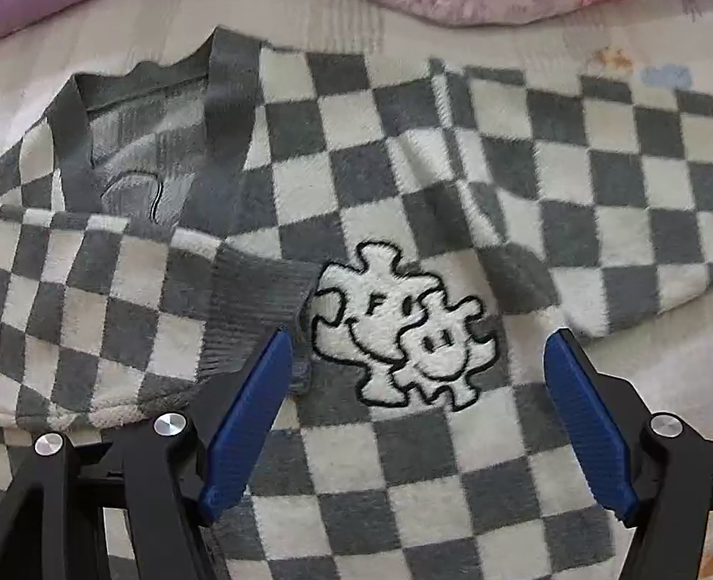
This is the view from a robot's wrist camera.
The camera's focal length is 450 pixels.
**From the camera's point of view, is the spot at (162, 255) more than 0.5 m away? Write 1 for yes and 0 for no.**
0

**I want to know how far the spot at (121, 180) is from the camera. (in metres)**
I'd estimate 0.331 m.

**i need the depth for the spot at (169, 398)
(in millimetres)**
I'd say 279 mm.

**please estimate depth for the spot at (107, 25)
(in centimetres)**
That's 38.9 cm.

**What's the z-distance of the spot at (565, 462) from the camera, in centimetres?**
The camera is 25.0 cm from the spot at (565, 462).

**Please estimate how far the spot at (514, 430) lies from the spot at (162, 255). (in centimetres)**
~26.1 cm

